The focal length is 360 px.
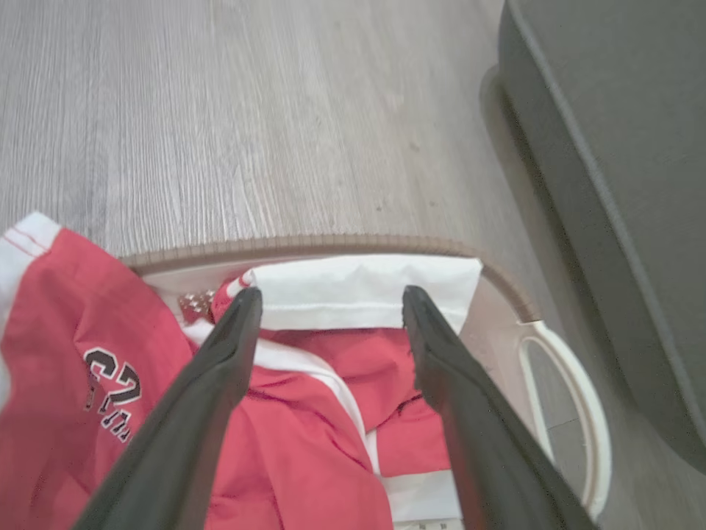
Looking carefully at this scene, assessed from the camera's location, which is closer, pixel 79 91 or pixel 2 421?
pixel 2 421

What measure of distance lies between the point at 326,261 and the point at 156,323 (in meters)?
0.096

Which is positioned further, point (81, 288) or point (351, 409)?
point (351, 409)

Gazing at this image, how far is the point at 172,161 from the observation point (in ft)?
1.150

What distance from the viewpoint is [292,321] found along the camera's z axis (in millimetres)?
191

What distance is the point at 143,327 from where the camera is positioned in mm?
182

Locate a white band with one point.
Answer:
(351, 294)

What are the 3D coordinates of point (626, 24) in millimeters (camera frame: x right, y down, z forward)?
(218, -191, 274)

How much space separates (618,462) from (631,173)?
305 mm

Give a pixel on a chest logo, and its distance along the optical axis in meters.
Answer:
(114,387), 0.176 meters

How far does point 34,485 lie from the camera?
150 millimetres

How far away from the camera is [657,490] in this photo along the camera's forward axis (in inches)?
15.21

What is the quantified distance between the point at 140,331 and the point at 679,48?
0.399 metres

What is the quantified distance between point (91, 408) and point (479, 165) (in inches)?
17.43

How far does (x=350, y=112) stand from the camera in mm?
423

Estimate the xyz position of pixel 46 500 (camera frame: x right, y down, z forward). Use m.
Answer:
(-0.142, 0.109, 0.158)

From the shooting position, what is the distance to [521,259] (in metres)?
0.423

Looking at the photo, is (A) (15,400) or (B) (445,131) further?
(B) (445,131)

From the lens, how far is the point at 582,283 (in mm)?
436
